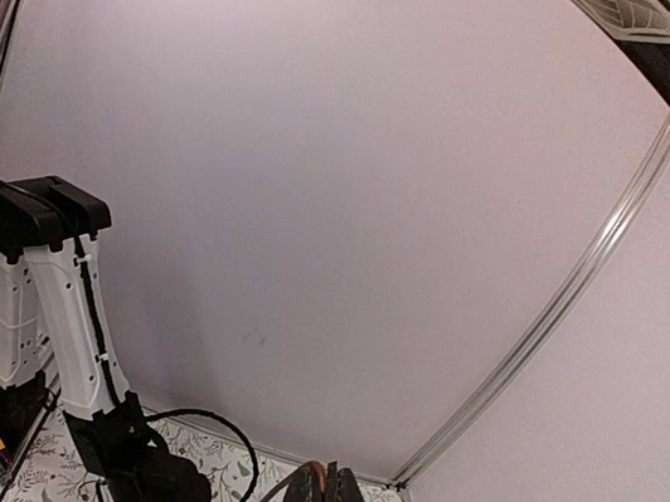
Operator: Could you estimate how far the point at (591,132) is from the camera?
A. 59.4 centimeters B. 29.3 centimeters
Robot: A. 59.4 centimeters
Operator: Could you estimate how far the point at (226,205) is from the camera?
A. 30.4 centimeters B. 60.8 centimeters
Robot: B. 60.8 centimeters
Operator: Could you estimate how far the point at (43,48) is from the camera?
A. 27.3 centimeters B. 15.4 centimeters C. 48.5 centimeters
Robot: C. 48.5 centimeters
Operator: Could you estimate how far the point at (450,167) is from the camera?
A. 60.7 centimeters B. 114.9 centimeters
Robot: A. 60.7 centimeters
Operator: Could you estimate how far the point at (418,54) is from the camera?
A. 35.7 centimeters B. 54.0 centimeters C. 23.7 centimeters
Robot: B. 54.0 centimeters
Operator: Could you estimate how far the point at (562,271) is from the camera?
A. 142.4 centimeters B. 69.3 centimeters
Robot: B. 69.3 centimeters
